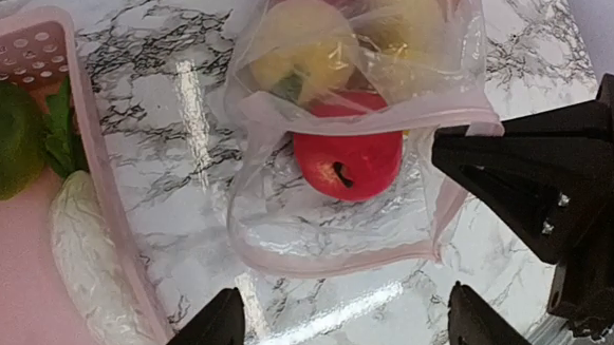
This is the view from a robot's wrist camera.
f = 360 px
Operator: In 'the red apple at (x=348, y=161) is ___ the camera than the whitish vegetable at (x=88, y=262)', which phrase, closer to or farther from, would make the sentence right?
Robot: farther from
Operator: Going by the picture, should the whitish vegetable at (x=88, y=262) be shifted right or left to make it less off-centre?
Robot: right
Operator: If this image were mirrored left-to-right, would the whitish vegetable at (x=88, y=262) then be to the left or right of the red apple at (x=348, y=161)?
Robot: right
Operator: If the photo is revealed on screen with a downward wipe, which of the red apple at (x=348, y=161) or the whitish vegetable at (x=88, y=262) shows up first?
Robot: the red apple
